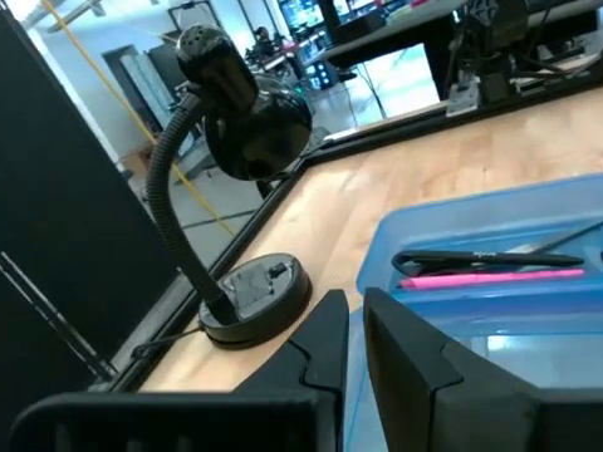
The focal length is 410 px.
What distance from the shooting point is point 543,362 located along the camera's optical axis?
26.3 cm

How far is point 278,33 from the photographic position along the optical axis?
471.5cm

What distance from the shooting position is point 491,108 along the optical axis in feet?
2.137

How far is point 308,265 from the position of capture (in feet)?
1.647

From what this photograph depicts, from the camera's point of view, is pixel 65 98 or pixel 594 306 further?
pixel 65 98

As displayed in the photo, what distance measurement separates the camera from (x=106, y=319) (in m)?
2.213

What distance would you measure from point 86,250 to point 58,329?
44.5 cm

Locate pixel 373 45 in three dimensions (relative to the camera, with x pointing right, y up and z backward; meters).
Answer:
(0.204, 0.508, -1.144)

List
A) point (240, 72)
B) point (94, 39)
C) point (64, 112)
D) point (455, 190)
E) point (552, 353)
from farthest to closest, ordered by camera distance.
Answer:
point (94, 39), point (64, 112), point (455, 190), point (240, 72), point (552, 353)

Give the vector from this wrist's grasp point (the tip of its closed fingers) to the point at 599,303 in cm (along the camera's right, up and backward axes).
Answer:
(18.9, -3.2, -15.8)

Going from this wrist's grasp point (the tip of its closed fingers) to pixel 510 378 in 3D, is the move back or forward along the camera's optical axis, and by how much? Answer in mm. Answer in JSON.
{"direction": "back", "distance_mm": 49}

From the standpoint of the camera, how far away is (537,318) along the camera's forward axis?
0.291 metres

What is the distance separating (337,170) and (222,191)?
325.5cm

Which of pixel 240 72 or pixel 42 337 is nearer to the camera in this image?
pixel 240 72

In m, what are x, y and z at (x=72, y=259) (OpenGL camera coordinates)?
(-1.190, -0.173, -2.132)

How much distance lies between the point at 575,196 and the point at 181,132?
1.196ft

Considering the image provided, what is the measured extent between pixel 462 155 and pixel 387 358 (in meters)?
0.562

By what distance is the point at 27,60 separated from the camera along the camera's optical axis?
2196 mm

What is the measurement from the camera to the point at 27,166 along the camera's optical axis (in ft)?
6.709

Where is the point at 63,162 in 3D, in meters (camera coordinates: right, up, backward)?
(-1.294, 0.345, -2.239)

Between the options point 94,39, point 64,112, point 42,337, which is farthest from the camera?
point 94,39

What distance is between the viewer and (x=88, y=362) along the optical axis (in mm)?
2048

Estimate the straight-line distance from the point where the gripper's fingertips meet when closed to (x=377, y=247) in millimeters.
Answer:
301

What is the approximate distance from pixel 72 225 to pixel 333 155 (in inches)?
74.50

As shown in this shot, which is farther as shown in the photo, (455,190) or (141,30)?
(141,30)

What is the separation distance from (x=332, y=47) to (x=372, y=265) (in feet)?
3.426

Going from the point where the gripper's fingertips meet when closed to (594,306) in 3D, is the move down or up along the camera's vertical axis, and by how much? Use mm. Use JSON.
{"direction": "down", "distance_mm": 35}
